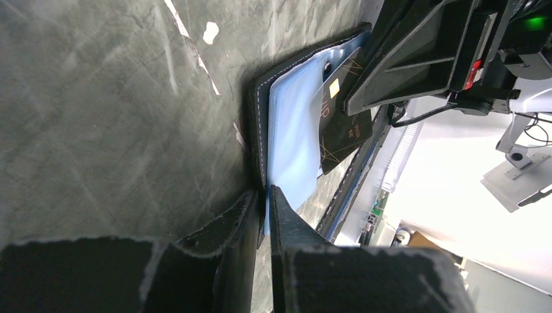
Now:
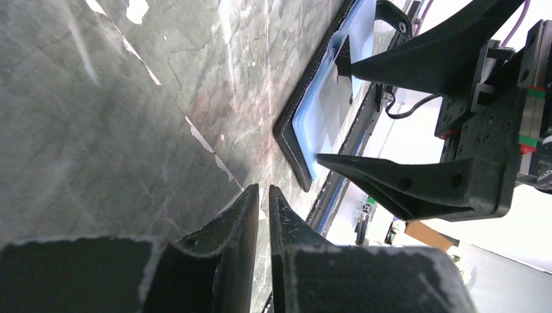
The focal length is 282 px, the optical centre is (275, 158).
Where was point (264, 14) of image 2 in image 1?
[302, 35]
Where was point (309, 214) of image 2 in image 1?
[321, 220]
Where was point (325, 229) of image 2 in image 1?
[333, 236]
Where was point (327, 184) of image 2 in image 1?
[339, 192]
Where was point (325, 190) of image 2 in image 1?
[337, 197]
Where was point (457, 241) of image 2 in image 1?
[460, 258]
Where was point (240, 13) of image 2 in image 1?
[284, 34]
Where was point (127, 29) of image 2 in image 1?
[202, 48]
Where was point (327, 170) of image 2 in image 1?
[339, 179]
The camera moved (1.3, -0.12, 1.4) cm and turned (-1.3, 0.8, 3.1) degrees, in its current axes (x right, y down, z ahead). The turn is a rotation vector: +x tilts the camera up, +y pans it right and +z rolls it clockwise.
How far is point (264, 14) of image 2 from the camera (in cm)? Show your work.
Same point in image 1: (302, 35)
Lens distortion: small
With the camera's turn undone = (302, 35) rotated by (1.3, -0.8, -3.1) degrees = (291, 26)
Disparity in x = 291 - 264 = 27 px
Pixels from centre = 291 - 275 = 16 px
Depth = (focal length * move right - pixels from centre * move ahead) / disparity = (282 * 1.3 - 16 * 1.4) / 27 = (366.6 - 22.4) / 27 = 344.2 / 27 = 12.7 cm
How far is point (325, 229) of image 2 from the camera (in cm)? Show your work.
Same point in image 1: (333, 236)
Lens distortion: small
With the camera's turn undone = (333, 236) rotated by (1.3, -0.8, -3.1) degrees = (333, 226)
Disparity in x = 333 - 325 = 8 px, too small to triangulate
Estimated depth ~ 37.2 cm
